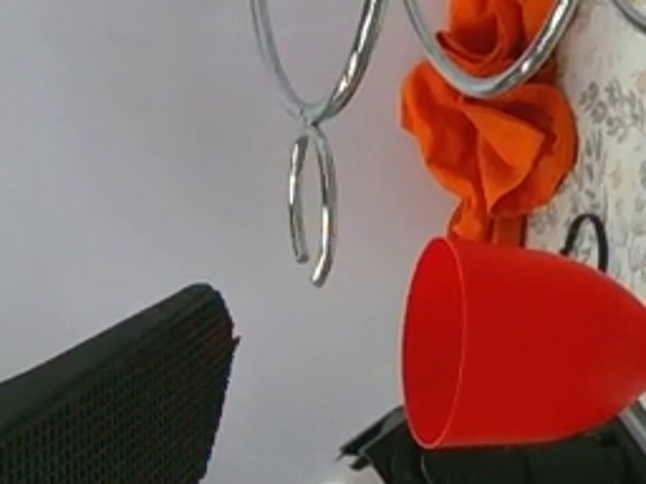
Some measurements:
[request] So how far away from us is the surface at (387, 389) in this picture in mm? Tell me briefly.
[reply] 930 mm, roughly.
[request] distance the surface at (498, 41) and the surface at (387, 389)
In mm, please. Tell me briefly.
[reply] Best guess: 314 mm.
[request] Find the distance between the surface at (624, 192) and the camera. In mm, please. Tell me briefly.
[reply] About 644 mm from the camera.
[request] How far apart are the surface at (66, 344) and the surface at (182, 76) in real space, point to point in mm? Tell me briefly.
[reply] Straight line: 225 mm.
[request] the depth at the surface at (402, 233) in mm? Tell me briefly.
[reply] 877 mm.
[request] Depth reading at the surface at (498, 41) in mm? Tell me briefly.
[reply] 784 mm or so.
